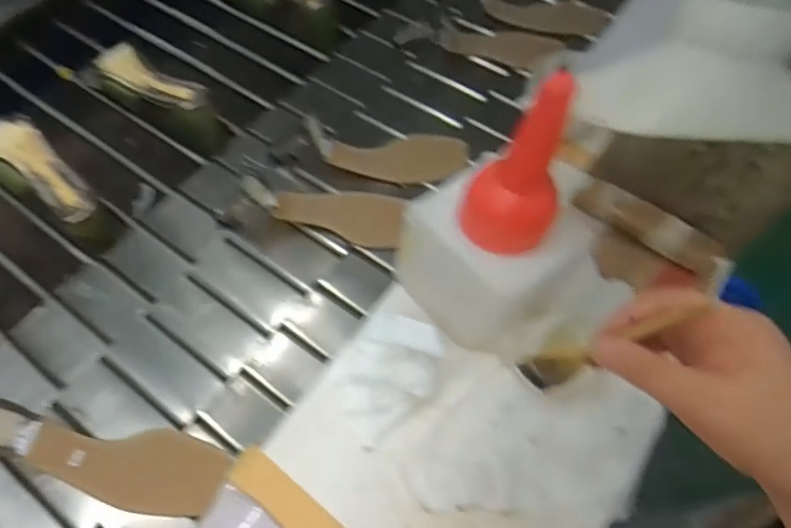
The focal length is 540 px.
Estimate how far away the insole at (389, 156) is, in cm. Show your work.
Edge pixels: (309, 135), (468, 159)
Physical size ≈ 19.6 cm
Apparent size = √((468 - 309)² + (159 - 135)²) = 161 px
Distance = focal length × physical size / apparent size = 540 × 19.6 / 161 = 65.7 cm
